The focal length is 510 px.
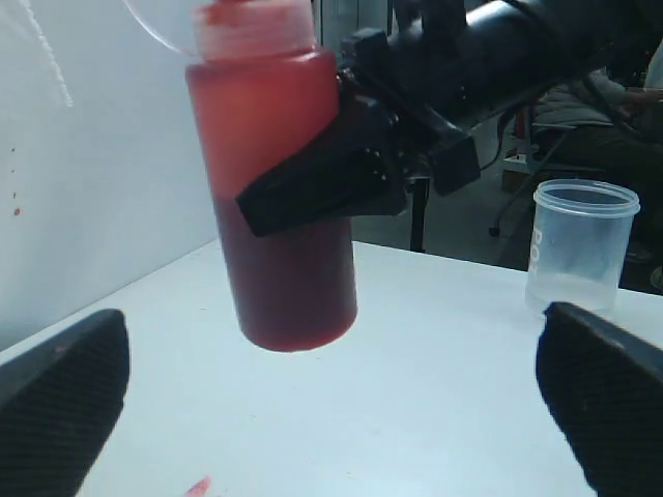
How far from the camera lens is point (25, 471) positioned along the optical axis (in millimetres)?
75

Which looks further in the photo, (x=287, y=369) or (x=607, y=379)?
(x=287, y=369)

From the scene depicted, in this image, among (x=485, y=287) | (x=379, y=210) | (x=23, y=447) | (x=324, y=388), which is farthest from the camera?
(x=485, y=287)

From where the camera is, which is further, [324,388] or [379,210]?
[324,388]

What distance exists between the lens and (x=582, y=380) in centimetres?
9.3

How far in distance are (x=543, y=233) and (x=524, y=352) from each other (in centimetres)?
13.0

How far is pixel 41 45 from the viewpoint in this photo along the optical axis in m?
0.476

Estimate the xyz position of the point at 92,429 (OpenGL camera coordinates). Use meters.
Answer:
(-0.042, -0.036, -0.091)

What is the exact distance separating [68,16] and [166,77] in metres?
0.143

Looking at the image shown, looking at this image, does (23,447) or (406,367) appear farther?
(406,367)

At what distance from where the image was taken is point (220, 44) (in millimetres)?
169

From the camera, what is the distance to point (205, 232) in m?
0.782

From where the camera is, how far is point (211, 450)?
1.308 ft

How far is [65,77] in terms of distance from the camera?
1.719 ft

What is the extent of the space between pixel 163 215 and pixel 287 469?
1.368 feet

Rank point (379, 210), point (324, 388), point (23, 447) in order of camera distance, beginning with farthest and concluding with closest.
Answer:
1. point (324, 388)
2. point (379, 210)
3. point (23, 447)

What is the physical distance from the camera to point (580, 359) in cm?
9.3

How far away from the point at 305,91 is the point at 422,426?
336mm

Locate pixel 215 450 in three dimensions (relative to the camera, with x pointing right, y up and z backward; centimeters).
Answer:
(-8.8, -17.5, -39.9)

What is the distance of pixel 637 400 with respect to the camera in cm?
8.1

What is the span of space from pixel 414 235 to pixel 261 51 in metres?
1.405

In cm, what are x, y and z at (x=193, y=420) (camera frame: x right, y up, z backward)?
(-11.4, -16.4, -43.0)

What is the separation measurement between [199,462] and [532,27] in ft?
1.193
